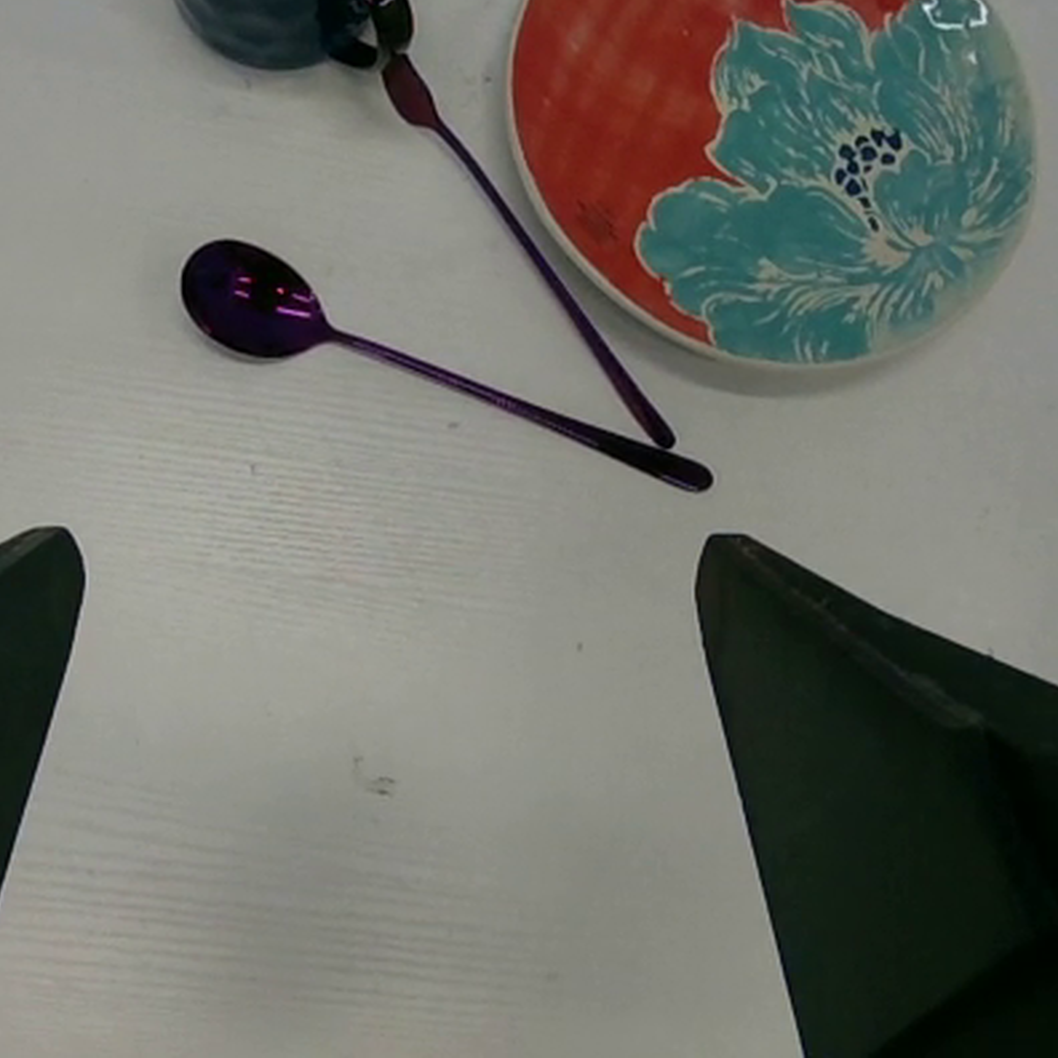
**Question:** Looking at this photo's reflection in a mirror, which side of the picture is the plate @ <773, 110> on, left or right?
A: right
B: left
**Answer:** B

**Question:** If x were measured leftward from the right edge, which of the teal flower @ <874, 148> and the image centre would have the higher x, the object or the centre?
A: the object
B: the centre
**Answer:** B

